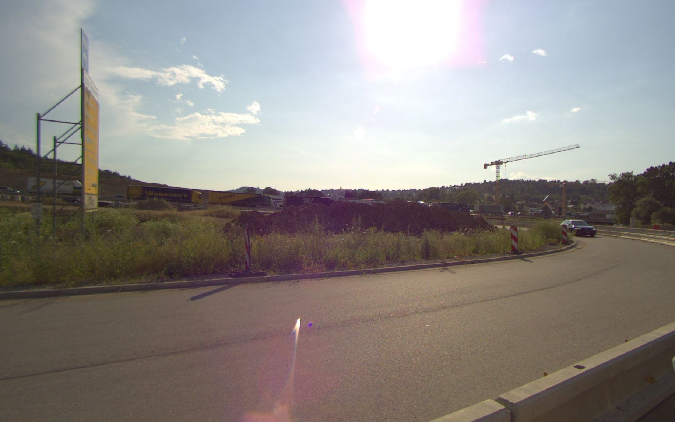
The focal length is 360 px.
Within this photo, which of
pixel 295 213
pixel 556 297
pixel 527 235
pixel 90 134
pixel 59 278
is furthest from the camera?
pixel 295 213

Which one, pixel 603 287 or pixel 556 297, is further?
pixel 603 287

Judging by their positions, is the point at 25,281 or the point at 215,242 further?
the point at 215,242

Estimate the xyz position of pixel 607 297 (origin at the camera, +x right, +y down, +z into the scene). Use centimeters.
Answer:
(529, 162, 706)

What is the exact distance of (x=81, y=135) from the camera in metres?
9.07

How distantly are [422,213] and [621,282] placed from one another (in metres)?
21.4

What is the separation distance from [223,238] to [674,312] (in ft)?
31.1

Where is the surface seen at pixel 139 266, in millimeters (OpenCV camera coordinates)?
(-4820, 1309, 8863)

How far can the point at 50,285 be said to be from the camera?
6.96m

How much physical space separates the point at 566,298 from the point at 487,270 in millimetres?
3615

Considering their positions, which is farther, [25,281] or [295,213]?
[295,213]

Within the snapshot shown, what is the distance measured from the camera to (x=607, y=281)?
889cm

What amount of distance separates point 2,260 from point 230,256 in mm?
4522

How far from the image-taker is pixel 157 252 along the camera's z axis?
348 inches

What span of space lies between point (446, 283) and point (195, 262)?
6.00 meters

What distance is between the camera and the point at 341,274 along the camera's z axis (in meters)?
9.37

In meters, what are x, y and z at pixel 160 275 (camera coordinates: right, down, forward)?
(-3.85, 1.34, 7.89)

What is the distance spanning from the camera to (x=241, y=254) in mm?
10153

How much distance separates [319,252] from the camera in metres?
10.7

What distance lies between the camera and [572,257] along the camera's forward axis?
1464cm

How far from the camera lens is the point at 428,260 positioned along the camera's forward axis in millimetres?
12141

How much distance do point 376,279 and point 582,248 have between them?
15.9 meters

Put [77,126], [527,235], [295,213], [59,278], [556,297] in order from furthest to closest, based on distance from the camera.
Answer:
[295,213], [527,235], [77,126], [59,278], [556,297]
